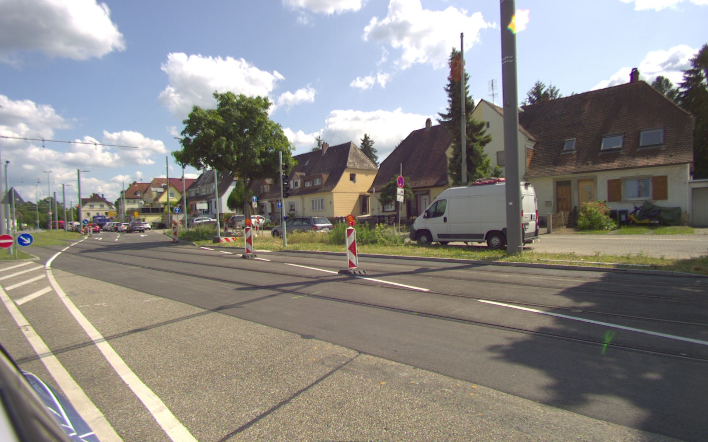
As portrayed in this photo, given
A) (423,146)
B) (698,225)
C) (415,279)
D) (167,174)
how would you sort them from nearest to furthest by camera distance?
(415,279) → (698,225) → (423,146) → (167,174)

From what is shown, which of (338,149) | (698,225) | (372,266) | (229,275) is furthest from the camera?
(338,149)

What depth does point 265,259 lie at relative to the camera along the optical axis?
15.0 m

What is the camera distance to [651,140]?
25329 mm

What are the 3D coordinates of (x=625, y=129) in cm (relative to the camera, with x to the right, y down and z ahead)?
(1780, -563, 2365)

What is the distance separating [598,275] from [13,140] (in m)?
33.7

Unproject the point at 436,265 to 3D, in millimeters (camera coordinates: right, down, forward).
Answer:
(2628, 1343, 11072)

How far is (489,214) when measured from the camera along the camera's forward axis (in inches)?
537

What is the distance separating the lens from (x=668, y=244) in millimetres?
13840

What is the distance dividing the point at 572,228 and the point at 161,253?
961 inches

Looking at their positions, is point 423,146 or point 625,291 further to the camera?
point 423,146

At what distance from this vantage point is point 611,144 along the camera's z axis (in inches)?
1056

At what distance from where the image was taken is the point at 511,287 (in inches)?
298

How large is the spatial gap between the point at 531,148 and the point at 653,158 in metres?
7.16

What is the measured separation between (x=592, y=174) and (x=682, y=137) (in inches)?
187

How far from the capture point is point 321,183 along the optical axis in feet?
153

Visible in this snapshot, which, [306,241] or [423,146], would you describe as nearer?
[306,241]

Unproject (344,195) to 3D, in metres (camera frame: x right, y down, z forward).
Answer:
(-0.48, -2.62, 41.04)

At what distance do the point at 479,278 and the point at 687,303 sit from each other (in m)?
3.65

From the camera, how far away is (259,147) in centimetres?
2599

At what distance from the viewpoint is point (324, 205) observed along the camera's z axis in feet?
135

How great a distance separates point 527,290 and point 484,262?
3325 millimetres

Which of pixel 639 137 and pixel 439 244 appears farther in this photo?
pixel 639 137
